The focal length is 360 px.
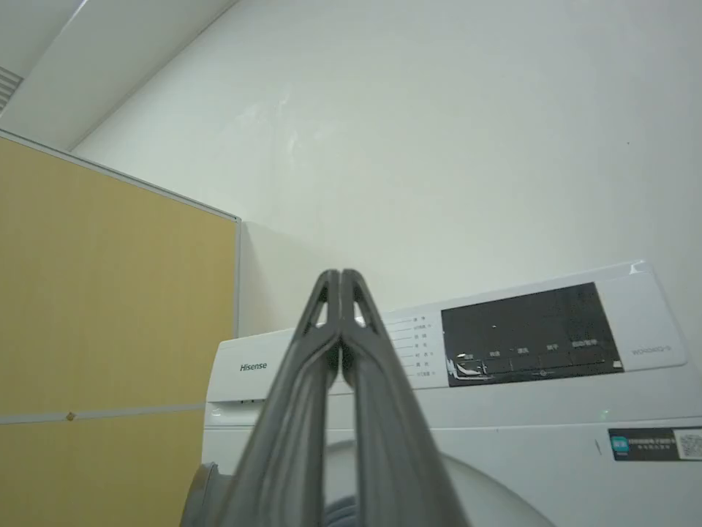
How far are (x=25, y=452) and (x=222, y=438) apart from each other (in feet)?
2.00

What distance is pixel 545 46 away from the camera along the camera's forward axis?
0.93 m

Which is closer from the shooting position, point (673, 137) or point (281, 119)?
point (673, 137)

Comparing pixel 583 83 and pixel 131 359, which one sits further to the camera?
pixel 131 359

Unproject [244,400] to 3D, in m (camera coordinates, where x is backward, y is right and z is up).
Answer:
(-0.532, -0.160, -0.206)

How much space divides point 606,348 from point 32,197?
1.22 meters

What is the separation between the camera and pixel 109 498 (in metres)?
0.86

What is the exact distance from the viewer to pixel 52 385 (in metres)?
0.82

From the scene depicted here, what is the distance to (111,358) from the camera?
37.27 inches

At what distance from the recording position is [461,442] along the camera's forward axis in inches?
14.13

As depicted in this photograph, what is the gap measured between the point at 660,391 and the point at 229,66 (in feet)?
6.49

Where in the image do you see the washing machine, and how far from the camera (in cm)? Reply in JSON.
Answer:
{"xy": [526, 410], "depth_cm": 33.7}

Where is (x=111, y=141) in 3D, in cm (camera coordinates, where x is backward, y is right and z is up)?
(-224.1, -156.7, 79.8)

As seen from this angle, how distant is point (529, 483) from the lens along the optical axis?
0.32 m

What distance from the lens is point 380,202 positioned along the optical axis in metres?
1.10

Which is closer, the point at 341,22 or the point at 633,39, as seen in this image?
the point at 633,39

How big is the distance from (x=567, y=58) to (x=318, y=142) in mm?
773

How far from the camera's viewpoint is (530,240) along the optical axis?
85.7 centimetres
